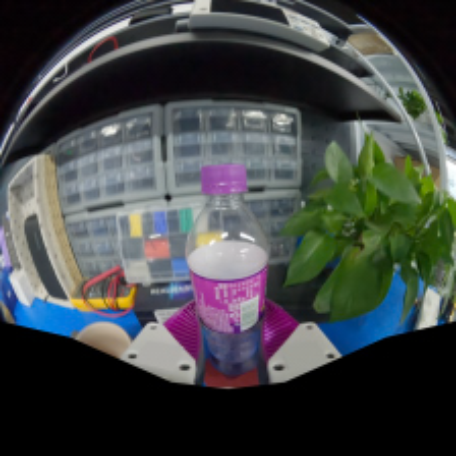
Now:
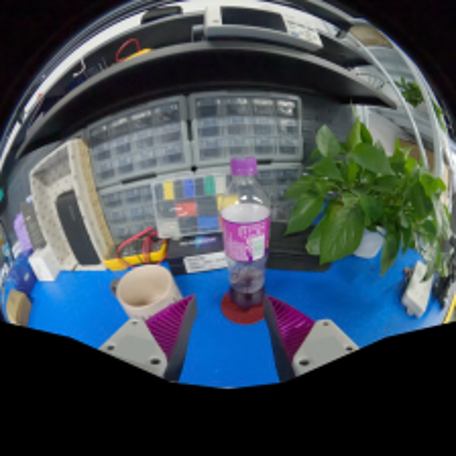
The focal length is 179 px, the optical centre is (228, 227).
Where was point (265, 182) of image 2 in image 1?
[257, 214]
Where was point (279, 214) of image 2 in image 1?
[273, 253]
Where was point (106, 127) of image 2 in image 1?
[75, 142]
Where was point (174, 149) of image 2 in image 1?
[144, 172]
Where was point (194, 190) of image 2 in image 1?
[167, 225]
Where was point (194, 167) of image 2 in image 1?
[168, 196]
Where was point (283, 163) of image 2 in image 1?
[279, 191]
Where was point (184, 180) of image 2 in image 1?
[154, 212]
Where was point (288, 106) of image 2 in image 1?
[285, 121]
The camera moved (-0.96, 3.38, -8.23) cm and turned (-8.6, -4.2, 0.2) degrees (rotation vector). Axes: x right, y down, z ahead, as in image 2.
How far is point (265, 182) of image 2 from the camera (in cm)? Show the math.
Match in image 1: (257, 214)
Lens distortion: small
With the camera's turn undone = (257, 214) rotated by (8.6, 4.2, -0.2) degrees = (271, 186)
Shift in x = 271 − 265 = 6 px, too small to triangulate
Depth by eye ≈ 44.0 cm
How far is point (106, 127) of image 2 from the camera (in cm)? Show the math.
Match in image 1: (75, 142)
Lens distortion: too large to triangulate
Depth by eye ≈ 30.1 cm
